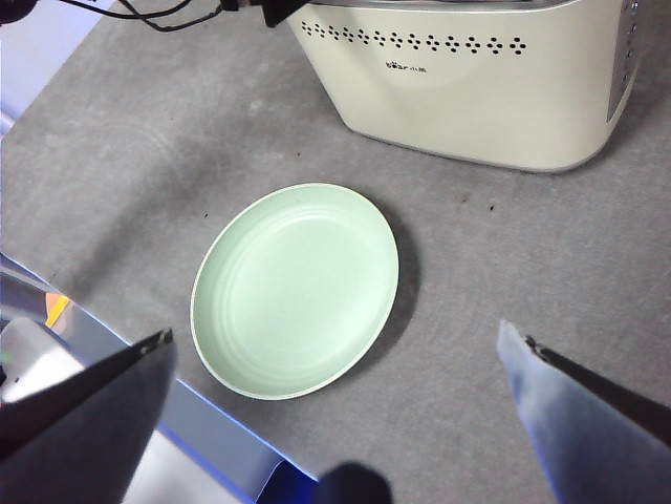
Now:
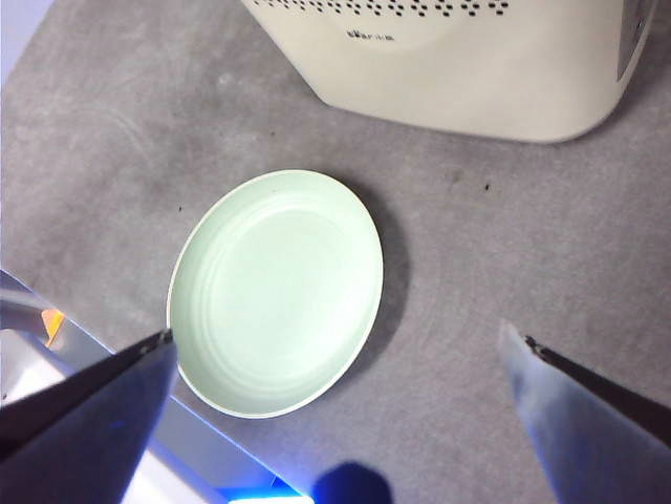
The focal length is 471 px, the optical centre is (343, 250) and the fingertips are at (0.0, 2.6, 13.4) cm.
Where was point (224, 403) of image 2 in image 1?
[242, 387]
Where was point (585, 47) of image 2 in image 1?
[584, 89]
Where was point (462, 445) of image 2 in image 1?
[463, 430]
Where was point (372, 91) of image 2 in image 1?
[396, 118]
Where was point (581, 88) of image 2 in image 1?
[578, 124]
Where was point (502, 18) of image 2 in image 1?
[520, 57]
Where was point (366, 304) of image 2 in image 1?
[380, 303]
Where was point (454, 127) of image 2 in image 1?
[465, 154]
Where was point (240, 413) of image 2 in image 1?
[257, 394]
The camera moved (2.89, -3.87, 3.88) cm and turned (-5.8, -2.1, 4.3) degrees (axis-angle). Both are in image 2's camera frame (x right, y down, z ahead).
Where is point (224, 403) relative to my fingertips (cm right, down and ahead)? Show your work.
In image 1: (242, 387)
Lens distortion: small
Without the rotation = (242, 387) rotated by (5.8, 2.1, -4.3) degrees = (271, 342)
Disparity in y = 342 − 403 = -61 px
Pixels from centre = 342 − 250 = 92 px
Depth = (focal length × move down − pixels from centre × move ahead) / disparity = (471 × (-3.87) − 92 × 3.88) / (-61) = (-1822.77 − 356.96) / (-61) = -2179.73 / (-61) = 35.7 cm
Right of the camera = (x − centre x) × depth / focal length = (224 − 343) × 35.7 / 471 = -9.0 cm
Down from the camera = (y − centre y) × depth / focal length = (403 − 250) × 35.7 / 471 = 11.6 cm
From the fingertips = (right, down, depth) − fingertips = (-9.0, 11.6, 35.7) − (0.0, 2.6, 13.4) = (-9.0, 9.0, 22.3) cm
If I closed now, would that point be between the fingertips? no
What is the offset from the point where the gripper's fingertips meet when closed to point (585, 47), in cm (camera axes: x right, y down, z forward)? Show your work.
In image 1: (584, 89)
Lens distortion: small
Without the rotation = (584, 89) rotated by (5.8, 2.1, -4.3) degrees = (602, 10)
Disparity in y = 10 − 47 = -37 px
Pixels from centre = 10 − 250 = -240 px
Depth = (focal length × move down − pixels from centre × move ahead) / disparity = (471 × (-3.87) − (-240) × 3.88) / (-37) = (-1822.77 − (-931.2)) / (-37) = -891.57 / (-37) = 24.1 cm
Right of the camera ≈ 12.3 cm
Down from the camera ≈ -10.2 cm
From the fingertips = (right, down, depth) − fingertips = (12.3, -10.2, 24.1) − (0.0, 2.6, 13.4) = (12.3, -12.8, 10.7) cm
If I closed now, would that point be between the fingertips? no
